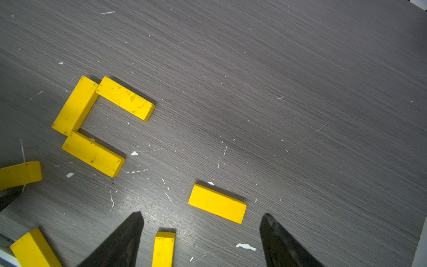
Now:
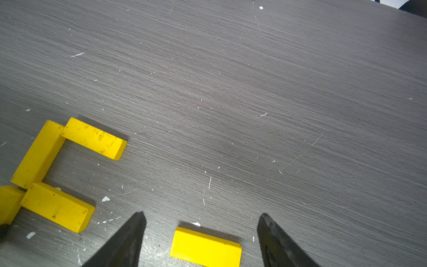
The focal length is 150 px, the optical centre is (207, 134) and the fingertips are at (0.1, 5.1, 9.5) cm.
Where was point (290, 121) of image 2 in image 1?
[302, 107]
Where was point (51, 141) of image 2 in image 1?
[87, 96]
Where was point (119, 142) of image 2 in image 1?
[149, 105]
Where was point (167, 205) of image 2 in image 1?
[187, 165]
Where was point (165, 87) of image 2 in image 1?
[192, 59]
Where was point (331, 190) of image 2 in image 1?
[325, 170]
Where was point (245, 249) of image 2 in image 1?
[248, 207]
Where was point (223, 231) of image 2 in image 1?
[231, 191]
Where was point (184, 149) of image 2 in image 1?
[205, 119]
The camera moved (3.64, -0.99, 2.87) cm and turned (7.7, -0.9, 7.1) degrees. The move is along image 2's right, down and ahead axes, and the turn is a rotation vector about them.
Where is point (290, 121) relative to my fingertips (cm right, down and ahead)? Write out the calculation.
Same point in image 1: (302, 107)
Lens distortion: small
Corrected for the turn = (302, 107) rotated by (-7.7, 0.9, -7.1) degrees = (301, 116)
Shift in x = 301 - 290 = 11 px
Pixels from centre = 301 - 207 = 94 px
Depth = (focal length * move right - pixels from centre * move ahead) / shift = (150 * 3.64 - 94 * 2.87) / 11 = (546 - 269.78) / 11 = 276.22 / 11 = 25.1 cm
Right of the camera = (x - centre x) * depth / focal length = (290 - 207) * 25.1 / 150 = 13.9 cm
Down from the camera = (y - centre y) * depth / focal length = (121 - 134) * 25.1 / 150 = -2.2 cm
Offset = (right, down, depth) - fingertips = (13.9, -2.2, 25.1) - (0.1, 5.1, 9.5) = (13.8, -7.3, 15.6) cm
Between the fingers? no
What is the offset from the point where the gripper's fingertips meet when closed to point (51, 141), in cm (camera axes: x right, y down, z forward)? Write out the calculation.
Same point in image 1: (87, 96)
Lens distortion: small
Corrected for the turn = (87, 96) rotated by (-7.7, 0.9, -7.1) degrees = (90, 132)
Shift in x = 90 - 51 = 39 px
Pixels from centre = 90 - 207 = -117 px
Depth = (focal length * move right - pixels from centre * move ahead) / shift = (150 * 3.64 - (-117) * 2.87) / 39 = (546 - (-335.79)) / 39 = 881.79 / 39 = 22.6 cm
Right of the camera = (x - centre x) * depth / focal length = (51 - 207) * 22.6 / 150 = -23.5 cm
Down from the camera = (y - centre y) * depth / focal length = (141 - 134) * 22.6 / 150 = 1.1 cm
Offset = (right, down, depth) - fingertips = (-23.5, 1.1, 22.6) - (0.1, 5.1, 9.5) = (-23.6, -4.0, 13.1) cm
Between the fingers? no
